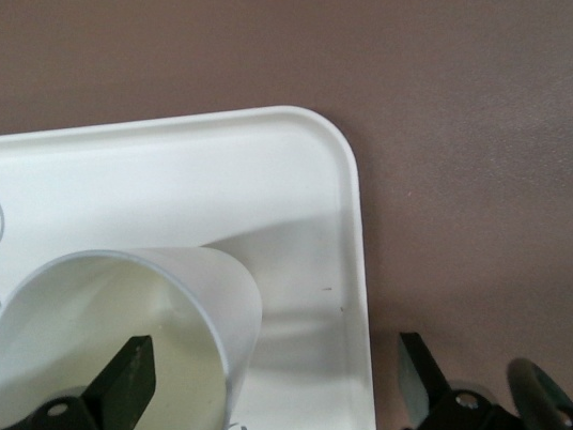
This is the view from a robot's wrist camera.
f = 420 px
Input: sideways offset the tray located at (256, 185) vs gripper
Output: Left 0.011 m.
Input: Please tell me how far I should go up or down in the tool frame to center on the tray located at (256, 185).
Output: Up 0.058 m.
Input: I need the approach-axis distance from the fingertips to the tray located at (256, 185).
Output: 0.040 m.
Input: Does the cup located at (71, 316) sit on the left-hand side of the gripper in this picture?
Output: Yep.
